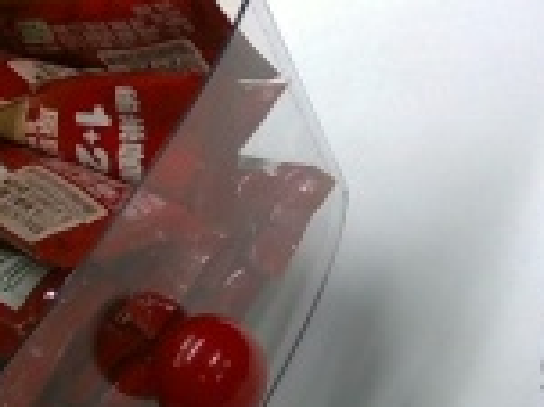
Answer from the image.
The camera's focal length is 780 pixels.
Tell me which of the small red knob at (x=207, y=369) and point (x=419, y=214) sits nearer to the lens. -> The small red knob at (x=207, y=369)
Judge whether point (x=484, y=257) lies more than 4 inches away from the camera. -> Yes
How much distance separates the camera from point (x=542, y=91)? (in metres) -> 0.206 metres
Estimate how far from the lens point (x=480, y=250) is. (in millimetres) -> 182 millimetres
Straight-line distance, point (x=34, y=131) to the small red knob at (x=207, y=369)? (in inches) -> 2.5 inches
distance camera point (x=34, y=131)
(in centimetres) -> 14.3 centimetres
